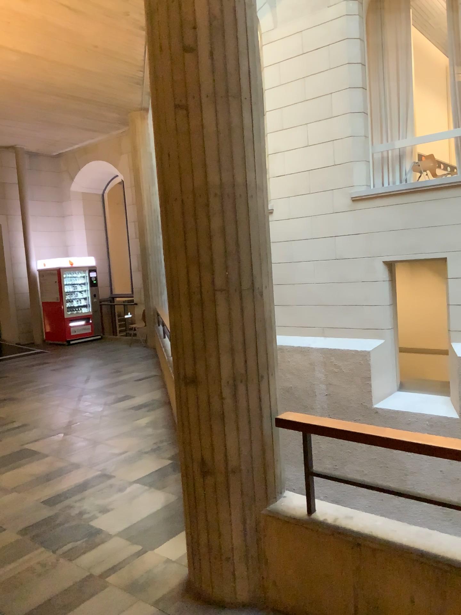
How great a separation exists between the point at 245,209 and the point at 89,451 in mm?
3189

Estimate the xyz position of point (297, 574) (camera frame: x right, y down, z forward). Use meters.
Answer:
(0.31, 1.26, 2.36)

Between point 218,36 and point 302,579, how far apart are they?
8.14 feet

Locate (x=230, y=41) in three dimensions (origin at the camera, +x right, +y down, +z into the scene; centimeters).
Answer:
(0, -116, 229)

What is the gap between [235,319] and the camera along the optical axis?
2.36 m

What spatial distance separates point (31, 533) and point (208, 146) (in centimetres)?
266

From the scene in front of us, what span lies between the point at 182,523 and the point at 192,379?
81cm

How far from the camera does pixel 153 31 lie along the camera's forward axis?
234 cm

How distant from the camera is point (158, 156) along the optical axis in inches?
95.4

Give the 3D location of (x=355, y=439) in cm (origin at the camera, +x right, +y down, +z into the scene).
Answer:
(54, 59, 219)

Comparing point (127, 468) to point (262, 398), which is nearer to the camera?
point (262, 398)

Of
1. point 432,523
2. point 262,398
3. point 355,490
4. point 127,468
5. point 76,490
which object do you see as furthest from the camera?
point 127,468

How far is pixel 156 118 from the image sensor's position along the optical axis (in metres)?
2.40

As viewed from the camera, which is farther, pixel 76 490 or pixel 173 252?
pixel 76 490

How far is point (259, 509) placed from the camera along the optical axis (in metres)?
2.48

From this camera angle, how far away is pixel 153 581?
8.76 ft

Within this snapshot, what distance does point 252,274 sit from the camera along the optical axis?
2369 millimetres

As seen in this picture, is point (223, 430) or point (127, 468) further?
point (127, 468)

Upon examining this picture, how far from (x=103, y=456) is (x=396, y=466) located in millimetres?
3069

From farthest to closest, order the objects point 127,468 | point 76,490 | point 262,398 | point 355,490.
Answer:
1. point 127,468
2. point 76,490
3. point 262,398
4. point 355,490

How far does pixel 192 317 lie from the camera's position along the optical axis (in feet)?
7.85

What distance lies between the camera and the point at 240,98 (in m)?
2.31

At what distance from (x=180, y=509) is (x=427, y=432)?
71.9 inches
